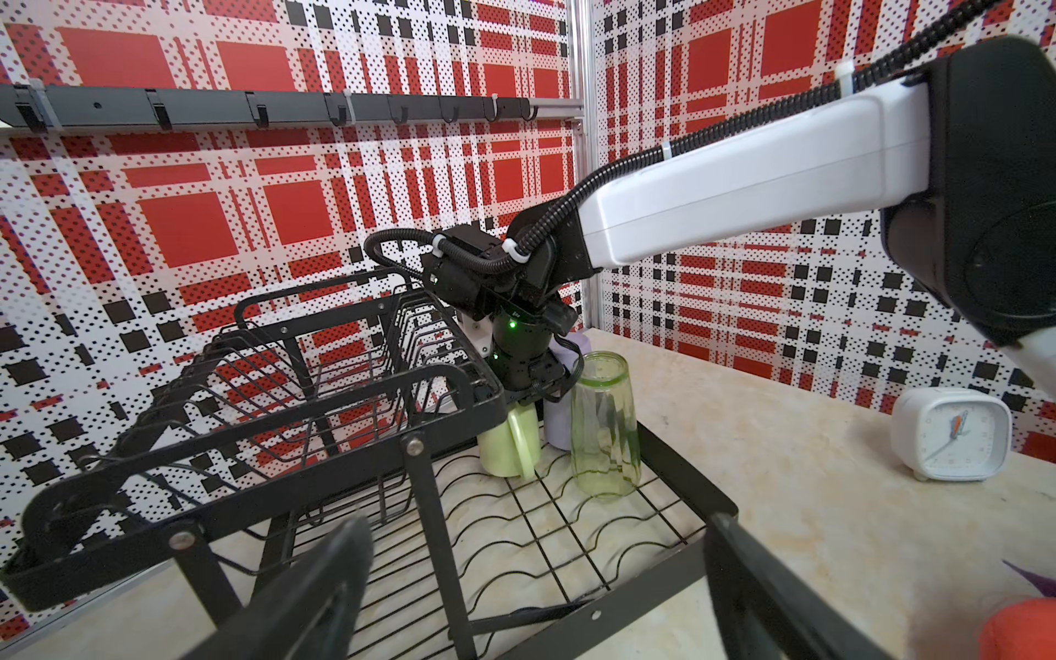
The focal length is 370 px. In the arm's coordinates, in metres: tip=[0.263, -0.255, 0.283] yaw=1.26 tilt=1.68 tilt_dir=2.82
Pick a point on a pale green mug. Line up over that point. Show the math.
Pale green mug: at (511, 445)
Where the gripper would land: below the image
Offset right in the image ≈ -0.048 m
Offset up in the image ≈ 0.297 m
Image right, in the arm's axes = (cos(yaw), sin(yaw)) = (cos(1.26), sin(1.26)) = (0.306, 0.952)
Image up, in the arm's axes = (-sin(yaw), cos(yaw)) = (-0.952, 0.306)
Move = offset right * image right + offset up * image up = -0.048 * (0.306, 0.952) + 0.297 * (-0.952, 0.306) = (-0.297, 0.045) m
Target = tip + move = (0.263, -0.255) + (-0.297, 0.045) = (-0.034, -0.210) m
Distance to move = sqrt((-0.297)^2 + 0.045^2) = 0.300 m
Lined up already (within 0.02 m)? 0.300 >= 0.02, so no
